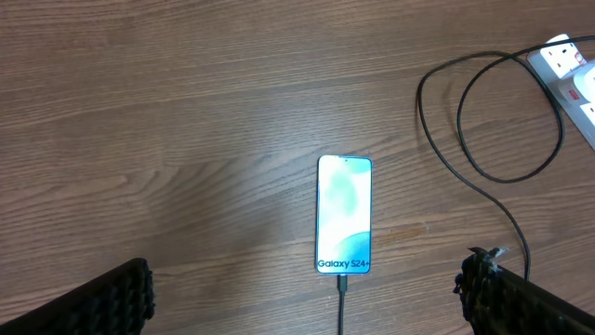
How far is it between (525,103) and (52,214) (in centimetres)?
69.1

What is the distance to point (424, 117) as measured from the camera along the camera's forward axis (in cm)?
45.0

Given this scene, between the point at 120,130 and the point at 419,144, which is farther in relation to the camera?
the point at 419,144

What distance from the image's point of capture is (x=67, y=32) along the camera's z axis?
39.0 cm

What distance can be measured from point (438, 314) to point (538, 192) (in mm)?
247

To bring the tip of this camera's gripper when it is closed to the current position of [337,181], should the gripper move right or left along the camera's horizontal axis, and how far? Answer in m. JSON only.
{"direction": "right", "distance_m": 0.054}

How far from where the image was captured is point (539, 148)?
47.1cm

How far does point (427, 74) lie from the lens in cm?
45.4

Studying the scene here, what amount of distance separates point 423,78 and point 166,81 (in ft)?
1.207

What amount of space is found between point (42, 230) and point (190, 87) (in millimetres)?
252

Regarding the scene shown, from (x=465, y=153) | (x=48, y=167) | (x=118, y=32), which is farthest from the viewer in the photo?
(x=465, y=153)

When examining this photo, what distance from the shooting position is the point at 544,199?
18.30 inches

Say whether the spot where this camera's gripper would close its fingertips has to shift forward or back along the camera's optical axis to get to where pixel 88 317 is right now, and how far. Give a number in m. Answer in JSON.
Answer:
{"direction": "back", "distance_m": 0.032}

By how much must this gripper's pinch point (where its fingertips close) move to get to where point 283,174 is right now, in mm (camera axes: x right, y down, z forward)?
(-20, -25, 317)

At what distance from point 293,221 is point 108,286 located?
1.127 ft

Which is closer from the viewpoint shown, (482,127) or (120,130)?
(120,130)

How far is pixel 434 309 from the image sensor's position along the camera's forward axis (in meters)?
0.427

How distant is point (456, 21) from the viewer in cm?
47.0

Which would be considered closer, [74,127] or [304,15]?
[74,127]

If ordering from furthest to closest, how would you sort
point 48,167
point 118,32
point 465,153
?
1. point 465,153
2. point 118,32
3. point 48,167

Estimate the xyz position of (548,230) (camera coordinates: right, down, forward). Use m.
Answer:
(0.387, 0.096, 0.462)

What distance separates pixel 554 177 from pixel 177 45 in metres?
0.599

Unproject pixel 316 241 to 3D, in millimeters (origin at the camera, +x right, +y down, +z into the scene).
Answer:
(25, 99, 408)

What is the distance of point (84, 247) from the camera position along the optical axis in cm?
37.0

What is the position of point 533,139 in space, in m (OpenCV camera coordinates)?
(0.370, -0.046, 0.471)

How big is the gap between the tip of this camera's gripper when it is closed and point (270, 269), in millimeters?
322

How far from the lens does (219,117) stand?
408 millimetres
